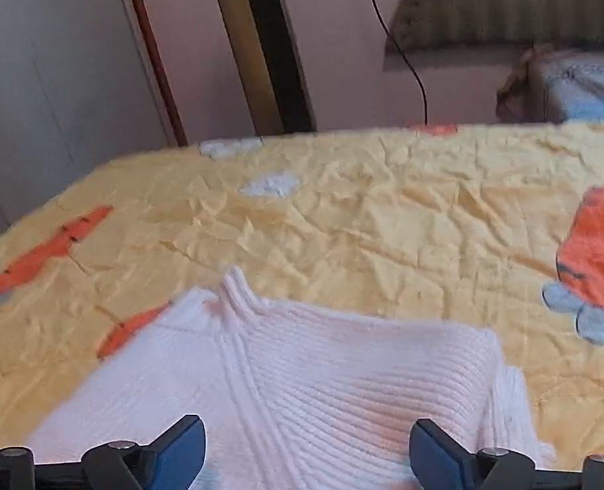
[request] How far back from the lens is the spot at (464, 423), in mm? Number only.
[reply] 166
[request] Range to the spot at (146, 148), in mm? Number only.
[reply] 1481
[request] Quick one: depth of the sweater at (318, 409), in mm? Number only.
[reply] 192
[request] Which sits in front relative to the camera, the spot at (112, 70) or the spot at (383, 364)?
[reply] spot at (383, 364)
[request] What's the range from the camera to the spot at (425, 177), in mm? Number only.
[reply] 476
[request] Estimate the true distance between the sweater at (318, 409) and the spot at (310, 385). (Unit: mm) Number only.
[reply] 18
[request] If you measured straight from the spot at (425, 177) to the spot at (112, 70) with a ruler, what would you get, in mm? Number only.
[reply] 1186
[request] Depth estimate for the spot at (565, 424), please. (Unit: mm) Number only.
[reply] 206
